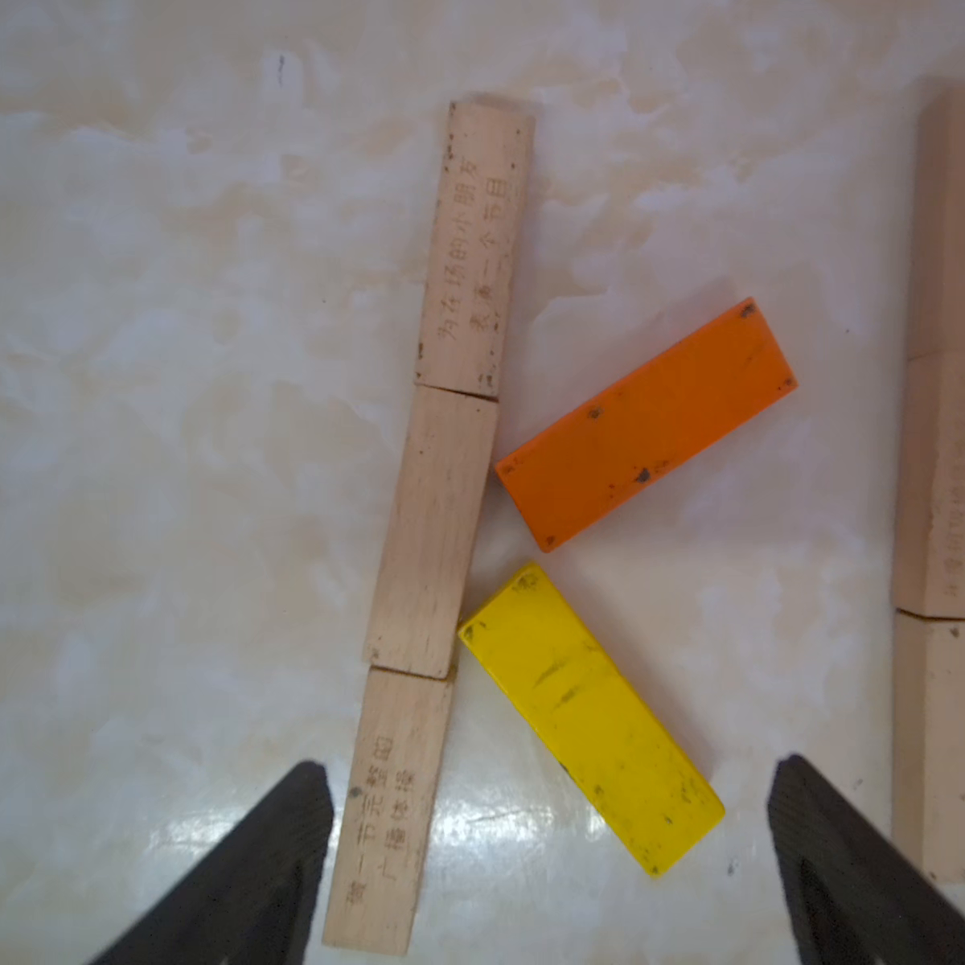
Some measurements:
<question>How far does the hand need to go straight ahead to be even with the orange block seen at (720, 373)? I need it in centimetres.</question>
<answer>9.3cm</answer>
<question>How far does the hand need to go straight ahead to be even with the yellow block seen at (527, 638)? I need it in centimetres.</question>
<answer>5.9cm</answer>
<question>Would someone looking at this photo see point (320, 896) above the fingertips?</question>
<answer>No</answer>
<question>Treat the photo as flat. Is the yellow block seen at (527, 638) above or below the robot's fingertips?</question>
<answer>Above</answer>
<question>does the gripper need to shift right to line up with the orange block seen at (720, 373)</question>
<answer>Yes</answer>
